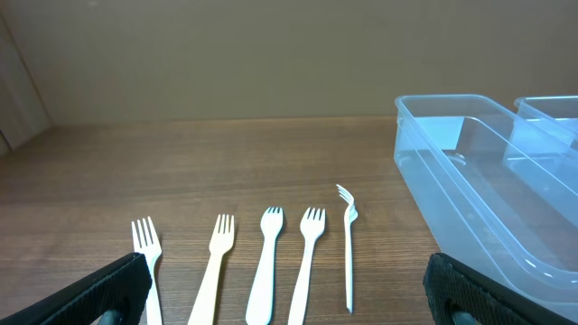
please estimate depth for the spot at (521, 232)
(A) 17 cm
(B) 33 cm
(C) 9 cm
B

How far would I have to move to get from the spot at (361, 173) to the spot at (166, 116) in a straight line?
(A) 64 cm
(B) 30 cm
(C) 44 cm
C

Say whether the spot at (531, 203) sits closer to the lens than the spot at (461, 100) does.
(A) Yes
(B) No
A

Which has the lower depth value, the spot at (166, 116) or the spot at (361, 173)?
(A) the spot at (361, 173)
(B) the spot at (166, 116)
A

Judging from the image, how far is the spot at (531, 203) from the spot at (521, 232)?
(A) 7 cm
(B) 3 cm
A

In this image, which is closer: the spot at (556, 229) or the spot at (55, 143)?
(A) the spot at (556, 229)
(B) the spot at (55, 143)
A

How much distance lies between the spot at (556, 229) and the spot at (55, 143), point to point?
(A) 150 cm
(B) 80 cm
B

